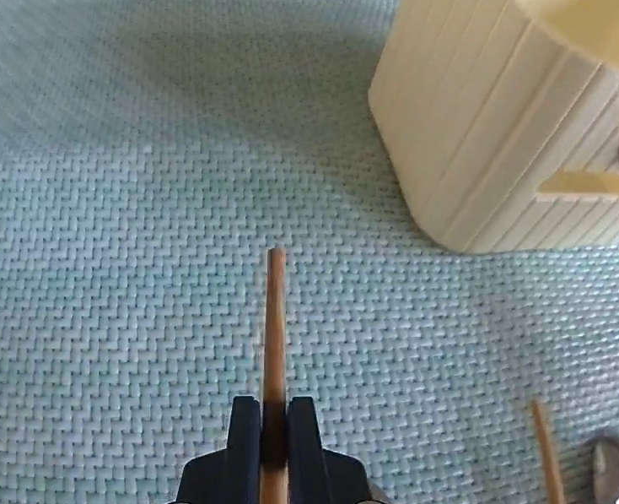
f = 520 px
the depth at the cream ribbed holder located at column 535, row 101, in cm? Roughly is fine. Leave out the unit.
17

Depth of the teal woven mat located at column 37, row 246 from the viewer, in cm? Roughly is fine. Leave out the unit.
21

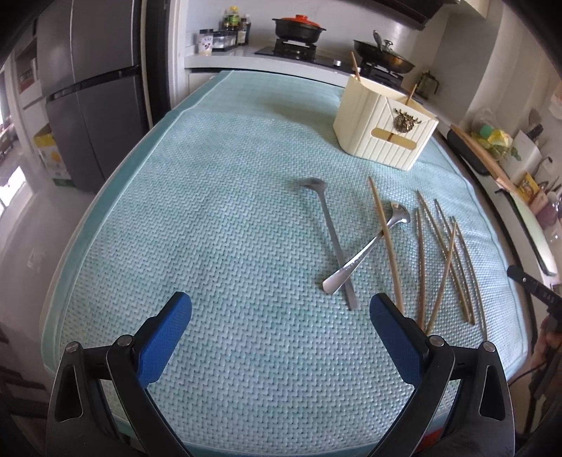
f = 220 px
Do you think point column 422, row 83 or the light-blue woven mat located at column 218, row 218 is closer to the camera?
light-blue woven mat located at column 218, row 218

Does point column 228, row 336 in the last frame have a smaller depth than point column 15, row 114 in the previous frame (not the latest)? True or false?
true

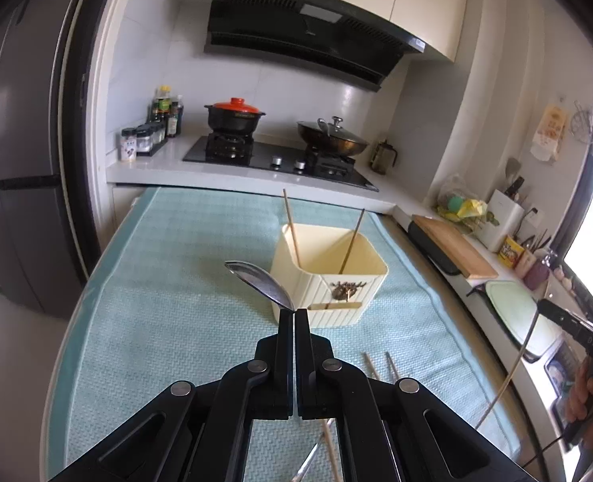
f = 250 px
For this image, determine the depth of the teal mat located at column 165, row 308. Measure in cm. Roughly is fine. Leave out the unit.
35

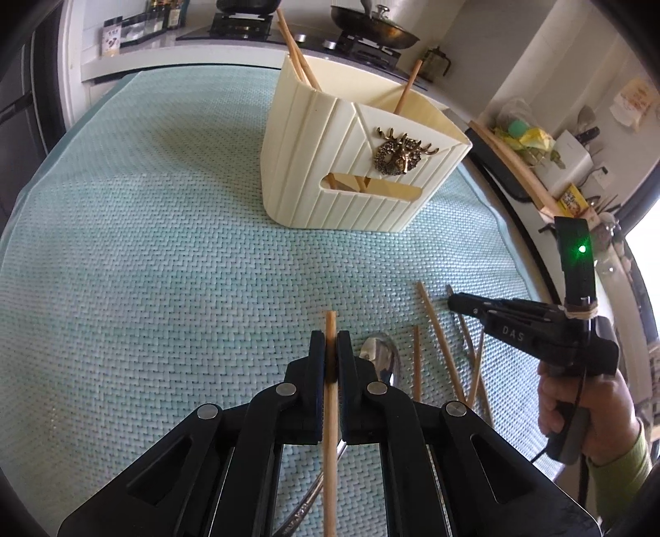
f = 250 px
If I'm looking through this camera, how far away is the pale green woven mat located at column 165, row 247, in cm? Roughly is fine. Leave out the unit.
18

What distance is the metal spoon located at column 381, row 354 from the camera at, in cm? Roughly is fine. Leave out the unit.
19

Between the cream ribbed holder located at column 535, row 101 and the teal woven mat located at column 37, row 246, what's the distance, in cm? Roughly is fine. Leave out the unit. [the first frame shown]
21

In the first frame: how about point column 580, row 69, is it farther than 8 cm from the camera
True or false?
true

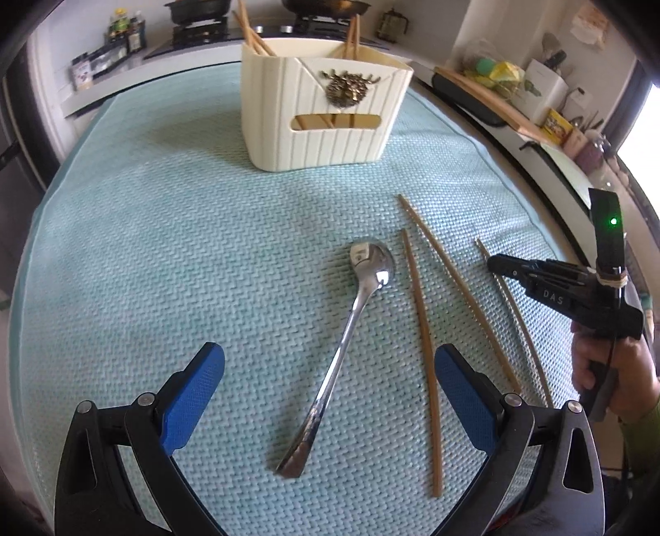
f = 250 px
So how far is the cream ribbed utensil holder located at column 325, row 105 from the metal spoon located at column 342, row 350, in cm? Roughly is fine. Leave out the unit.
21

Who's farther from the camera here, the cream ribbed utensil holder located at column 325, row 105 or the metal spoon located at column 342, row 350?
cream ribbed utensil holder

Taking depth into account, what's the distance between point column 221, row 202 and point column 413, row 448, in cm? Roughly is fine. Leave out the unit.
26

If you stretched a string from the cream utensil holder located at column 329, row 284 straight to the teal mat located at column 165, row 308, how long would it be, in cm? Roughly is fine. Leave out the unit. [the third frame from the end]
26

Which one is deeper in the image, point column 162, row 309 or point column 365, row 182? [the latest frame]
point column 365, row 182

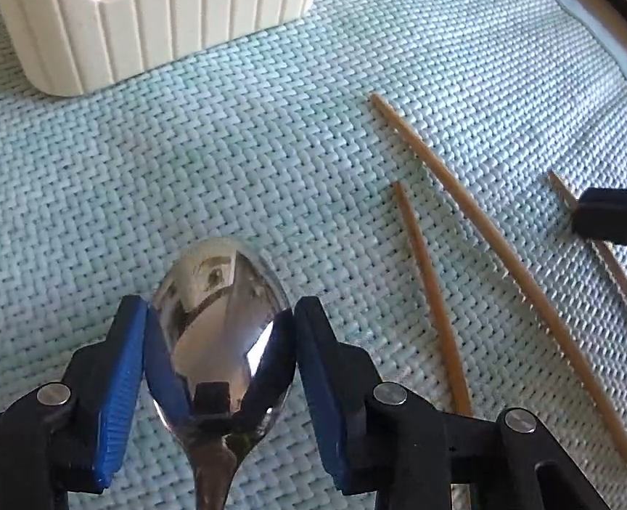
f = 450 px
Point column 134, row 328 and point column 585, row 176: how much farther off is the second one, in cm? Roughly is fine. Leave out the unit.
12

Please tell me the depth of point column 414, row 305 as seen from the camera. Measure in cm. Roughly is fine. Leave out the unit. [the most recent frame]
17

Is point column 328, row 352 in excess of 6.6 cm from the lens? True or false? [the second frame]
true

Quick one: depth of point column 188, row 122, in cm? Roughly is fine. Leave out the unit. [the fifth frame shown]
29

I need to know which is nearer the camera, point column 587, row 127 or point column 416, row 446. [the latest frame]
point column 416, row 446

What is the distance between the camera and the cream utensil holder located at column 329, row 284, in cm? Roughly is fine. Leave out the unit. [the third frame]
34

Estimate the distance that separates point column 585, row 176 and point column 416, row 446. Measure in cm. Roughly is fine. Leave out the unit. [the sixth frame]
22

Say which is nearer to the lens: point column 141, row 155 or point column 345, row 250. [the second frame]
point column 345, row 250

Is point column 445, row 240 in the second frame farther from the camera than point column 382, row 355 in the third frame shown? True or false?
false

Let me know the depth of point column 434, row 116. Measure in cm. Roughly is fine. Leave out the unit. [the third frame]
94

